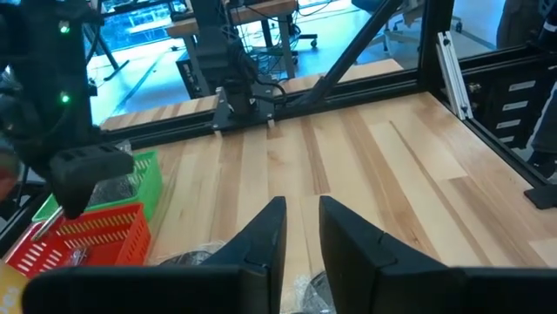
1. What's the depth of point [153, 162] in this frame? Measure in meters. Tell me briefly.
The distance from the camera to point [153, 162] is 0.442 meters.
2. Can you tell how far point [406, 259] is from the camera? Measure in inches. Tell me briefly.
From the lens, point [406, 259] is about 2.4 inches away.
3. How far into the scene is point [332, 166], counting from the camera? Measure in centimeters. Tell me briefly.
The distance from the camera to point [332, 166] is 42.2 centimeters.
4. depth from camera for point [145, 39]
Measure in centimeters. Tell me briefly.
Point [145, 39] appears at a camera distance of 396.8 centimeters.
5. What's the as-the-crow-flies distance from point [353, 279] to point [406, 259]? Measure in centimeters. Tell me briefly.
The segment joining point [353, 279] and point [406, 259] has a length of 1.6 centimeters.
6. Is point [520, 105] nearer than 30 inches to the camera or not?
yep
